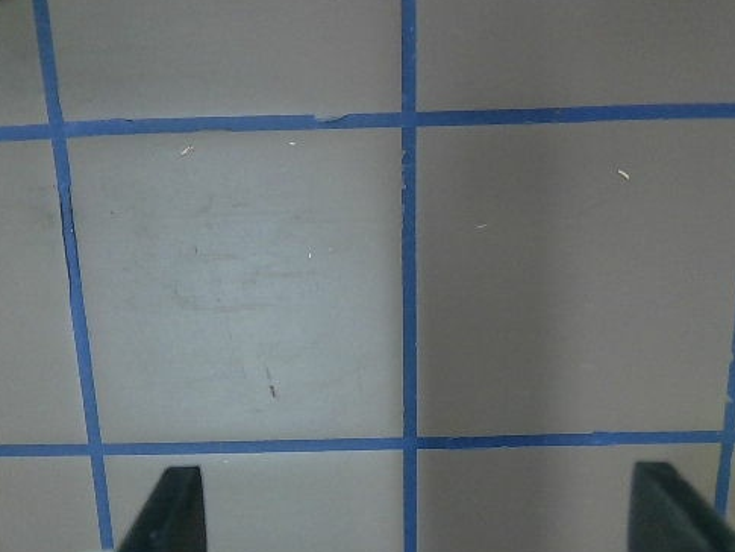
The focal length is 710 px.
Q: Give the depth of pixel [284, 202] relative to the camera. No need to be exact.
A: Roughly 50 cm from the viewpoint.
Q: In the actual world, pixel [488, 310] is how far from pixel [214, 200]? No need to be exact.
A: Best guess: 21 cm.
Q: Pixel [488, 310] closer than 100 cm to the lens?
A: yes
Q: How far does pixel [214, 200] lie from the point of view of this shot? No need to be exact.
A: Depth: 50 cm.
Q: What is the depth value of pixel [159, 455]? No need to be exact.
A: I'd say 54 cm.
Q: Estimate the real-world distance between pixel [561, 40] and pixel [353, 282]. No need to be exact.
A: I'd say 21 cm.
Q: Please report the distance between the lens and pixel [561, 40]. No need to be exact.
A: Roughly 47 cm from the viewpoint.
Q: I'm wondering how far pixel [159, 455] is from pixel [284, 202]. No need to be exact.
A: 22 cm or so.
